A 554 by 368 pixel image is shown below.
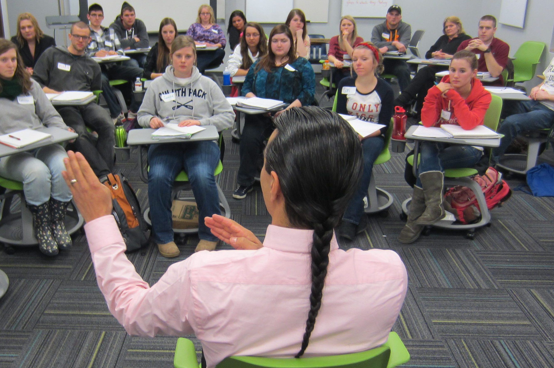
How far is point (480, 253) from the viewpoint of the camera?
317cm

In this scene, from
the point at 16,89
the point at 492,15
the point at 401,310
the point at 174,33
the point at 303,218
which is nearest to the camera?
the point at 303,218

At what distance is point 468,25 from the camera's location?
27.6 feet

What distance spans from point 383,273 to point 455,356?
1458mm

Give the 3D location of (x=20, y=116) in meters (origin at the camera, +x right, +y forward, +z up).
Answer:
(-1.55, 3.08, 0.41)

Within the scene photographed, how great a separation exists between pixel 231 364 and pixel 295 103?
9.87ft

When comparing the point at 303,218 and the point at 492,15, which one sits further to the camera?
the point at 492,15

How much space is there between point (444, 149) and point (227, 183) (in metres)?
1.70

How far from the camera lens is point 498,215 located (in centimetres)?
371

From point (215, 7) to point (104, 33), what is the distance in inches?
98.7

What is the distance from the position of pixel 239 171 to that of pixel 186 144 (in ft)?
2.64

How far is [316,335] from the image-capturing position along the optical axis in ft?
3.20

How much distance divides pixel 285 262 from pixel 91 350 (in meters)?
1.57

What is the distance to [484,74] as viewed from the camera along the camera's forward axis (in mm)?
5237

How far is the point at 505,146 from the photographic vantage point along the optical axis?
14.2 feet

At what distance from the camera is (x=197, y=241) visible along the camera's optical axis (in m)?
3.24

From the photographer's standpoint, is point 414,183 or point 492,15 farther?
point 492,15

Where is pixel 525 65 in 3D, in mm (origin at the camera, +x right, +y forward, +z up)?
(2924, 6337, 1395)

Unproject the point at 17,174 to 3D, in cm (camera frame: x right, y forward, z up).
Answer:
(-147, 287, 5)

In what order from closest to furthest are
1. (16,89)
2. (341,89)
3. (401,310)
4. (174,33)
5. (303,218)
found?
1. (303,218)
2. (401,310)
3. (16,89)
4. (341,89)
5. (174,33)

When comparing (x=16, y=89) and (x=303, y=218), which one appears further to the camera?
(x=16, y=89)

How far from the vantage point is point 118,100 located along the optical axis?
5603 millimetres

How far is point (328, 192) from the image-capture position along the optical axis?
0.95m
